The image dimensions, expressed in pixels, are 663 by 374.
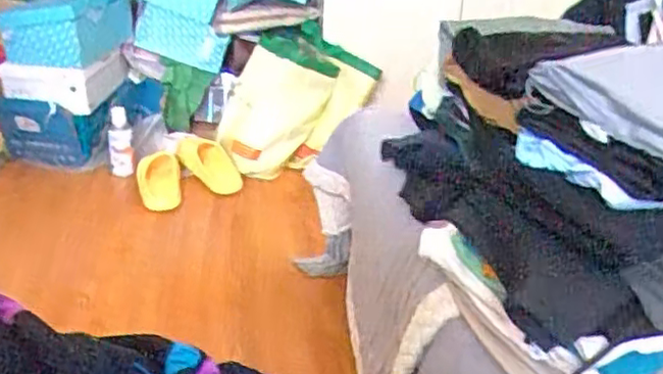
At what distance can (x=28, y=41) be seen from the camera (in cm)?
183.2

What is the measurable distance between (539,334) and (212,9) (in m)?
1.809

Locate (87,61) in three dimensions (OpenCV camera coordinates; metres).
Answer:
(-0.779, -0.399, 2.157)

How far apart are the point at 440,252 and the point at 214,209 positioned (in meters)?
1.100

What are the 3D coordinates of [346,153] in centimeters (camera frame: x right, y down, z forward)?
(2.6, -5.8, 119.1)

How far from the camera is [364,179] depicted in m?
1.179

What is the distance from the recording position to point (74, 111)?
1.827m

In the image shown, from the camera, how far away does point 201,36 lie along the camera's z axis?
7.415 feet

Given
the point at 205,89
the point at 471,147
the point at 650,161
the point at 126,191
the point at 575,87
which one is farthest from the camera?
the point at 205,89

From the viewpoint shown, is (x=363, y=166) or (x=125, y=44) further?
(x=125, y=44)

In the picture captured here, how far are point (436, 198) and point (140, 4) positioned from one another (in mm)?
1775

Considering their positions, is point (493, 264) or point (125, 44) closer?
point (493, 264)

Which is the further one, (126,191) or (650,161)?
(126,191)

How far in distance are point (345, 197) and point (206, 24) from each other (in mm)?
1171

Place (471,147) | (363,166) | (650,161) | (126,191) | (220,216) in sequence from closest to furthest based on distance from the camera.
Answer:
(650,161), (471,147), (363,166), (220,216), (126,191)

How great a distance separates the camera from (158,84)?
2194mm

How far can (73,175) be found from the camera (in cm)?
188.8

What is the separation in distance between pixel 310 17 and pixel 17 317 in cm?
192.7

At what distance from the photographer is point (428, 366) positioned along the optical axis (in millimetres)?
697

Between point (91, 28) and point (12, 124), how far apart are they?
40.9 centimetres

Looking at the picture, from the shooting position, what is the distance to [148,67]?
2.169 m

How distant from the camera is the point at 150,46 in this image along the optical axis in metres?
2.337

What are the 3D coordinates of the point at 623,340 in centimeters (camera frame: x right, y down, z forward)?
(22.2, 11.6, 51.3)
